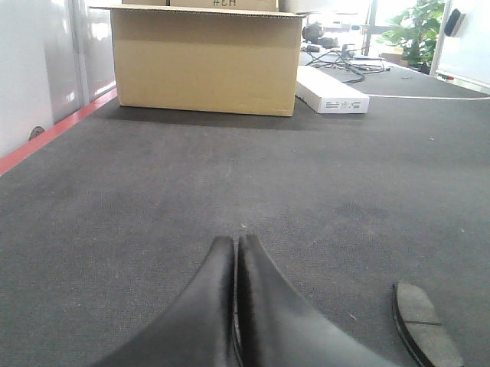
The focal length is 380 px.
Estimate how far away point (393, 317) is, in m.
0.341
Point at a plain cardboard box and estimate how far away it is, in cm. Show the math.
Location: (205, 61)
Endpoints: (114, 54), (296, 65)
Apparent span = √((296 - 114)² + (65 - 54)²) = 182 px
Real span ≈ 44.7 cm
Distance from the camera = focal length × real span / apparent span = 380 × 44.7 / 182 = 93.3 cm
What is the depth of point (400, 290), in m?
0.358
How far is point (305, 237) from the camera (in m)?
0.453
